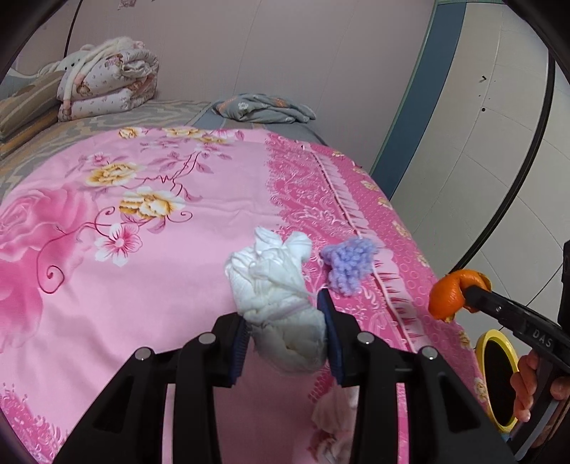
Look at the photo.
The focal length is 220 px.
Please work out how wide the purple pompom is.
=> 4.7 cm
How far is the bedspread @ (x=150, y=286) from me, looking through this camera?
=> 17.9 cm
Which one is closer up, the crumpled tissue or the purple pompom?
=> The crumpled tissue
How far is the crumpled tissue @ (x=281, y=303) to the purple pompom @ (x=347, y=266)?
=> 14.0 cm
